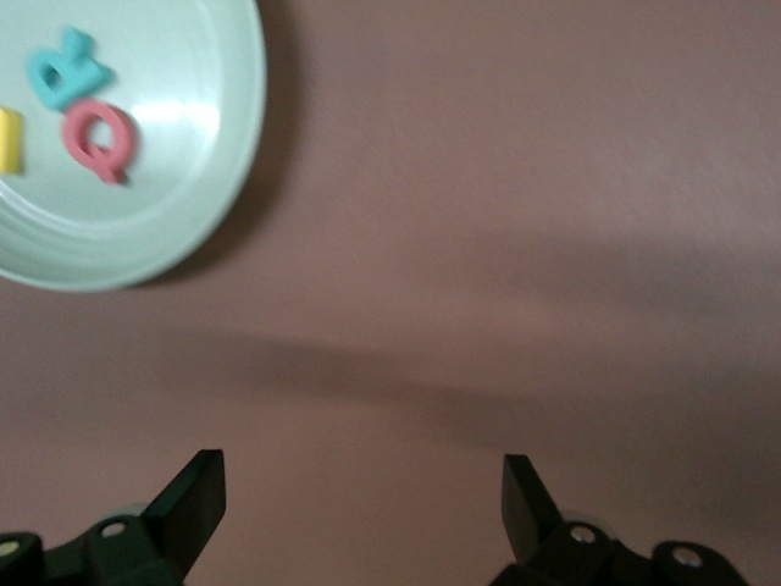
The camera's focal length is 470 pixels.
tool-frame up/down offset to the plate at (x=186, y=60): Up: 16.7 centimeters
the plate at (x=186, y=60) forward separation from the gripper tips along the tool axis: 6.8 centimeters
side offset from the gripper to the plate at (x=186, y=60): Left: 8.7 centimeters
